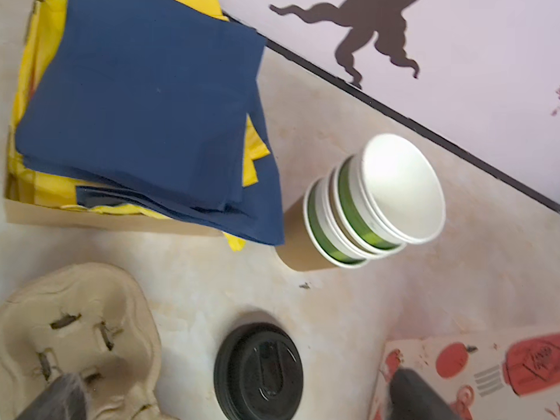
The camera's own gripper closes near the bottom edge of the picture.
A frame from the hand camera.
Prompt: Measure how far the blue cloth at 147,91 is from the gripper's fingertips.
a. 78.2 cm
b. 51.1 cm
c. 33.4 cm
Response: c.

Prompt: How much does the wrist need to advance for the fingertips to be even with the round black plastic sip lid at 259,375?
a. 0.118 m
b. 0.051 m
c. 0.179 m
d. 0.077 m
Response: c.

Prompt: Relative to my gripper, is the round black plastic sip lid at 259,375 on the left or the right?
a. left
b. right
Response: b.

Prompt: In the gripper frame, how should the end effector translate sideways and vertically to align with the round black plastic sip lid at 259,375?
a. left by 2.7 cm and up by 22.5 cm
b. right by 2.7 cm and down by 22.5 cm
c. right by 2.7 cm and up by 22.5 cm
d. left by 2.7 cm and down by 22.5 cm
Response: b.

